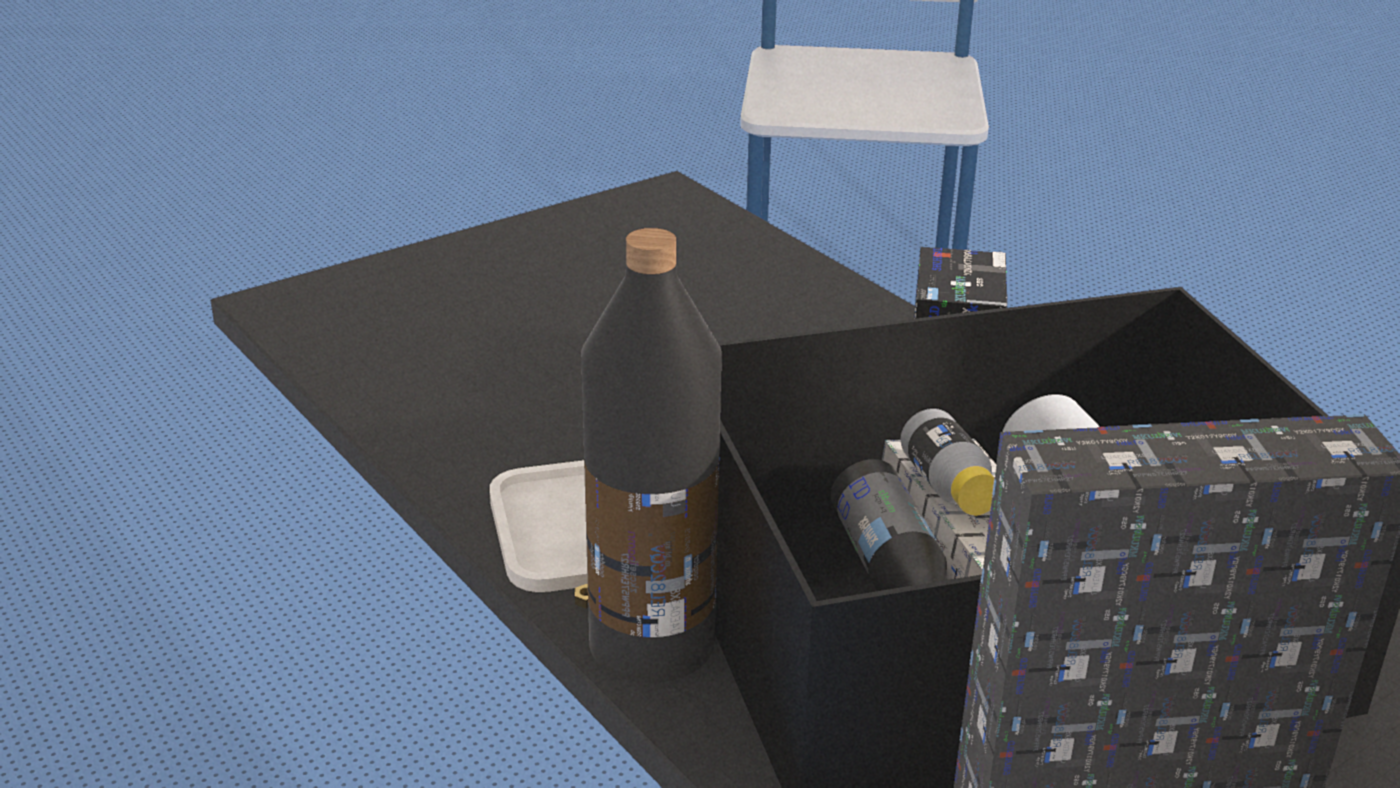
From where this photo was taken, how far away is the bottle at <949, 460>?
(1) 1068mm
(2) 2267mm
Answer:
1
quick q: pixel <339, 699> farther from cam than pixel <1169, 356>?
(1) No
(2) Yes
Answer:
2
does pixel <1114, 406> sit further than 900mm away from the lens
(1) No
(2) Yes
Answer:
2
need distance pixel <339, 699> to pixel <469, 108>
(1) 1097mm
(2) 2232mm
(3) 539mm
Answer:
2
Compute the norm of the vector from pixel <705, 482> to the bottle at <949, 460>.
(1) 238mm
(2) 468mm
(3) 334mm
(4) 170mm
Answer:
4
